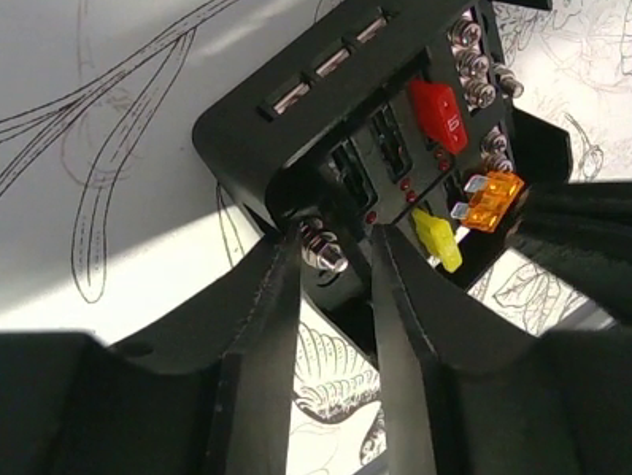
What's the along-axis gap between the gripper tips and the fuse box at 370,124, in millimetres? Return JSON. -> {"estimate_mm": 14}
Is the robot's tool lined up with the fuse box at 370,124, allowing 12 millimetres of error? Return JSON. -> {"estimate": false}
